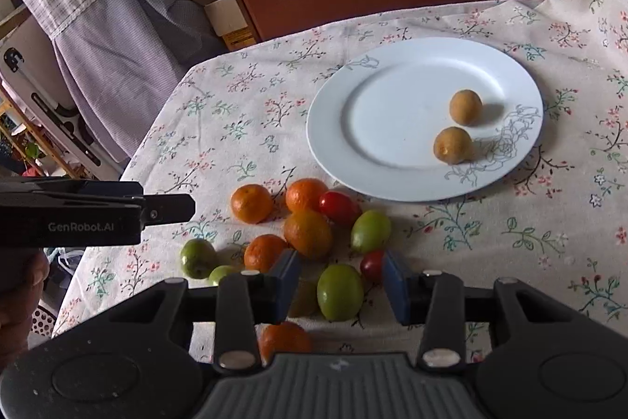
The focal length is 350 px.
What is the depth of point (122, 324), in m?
0.059
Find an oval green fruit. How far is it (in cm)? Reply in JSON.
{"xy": [339, 286], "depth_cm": 19.1}
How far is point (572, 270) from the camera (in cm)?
17.1
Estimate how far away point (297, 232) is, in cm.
22.2
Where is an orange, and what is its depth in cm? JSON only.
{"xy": [308, 231], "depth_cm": 22.0}
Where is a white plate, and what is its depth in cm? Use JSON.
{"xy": [375, 119], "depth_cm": 30.3}
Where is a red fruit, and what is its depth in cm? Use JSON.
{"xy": [336, 206], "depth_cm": 23.2}
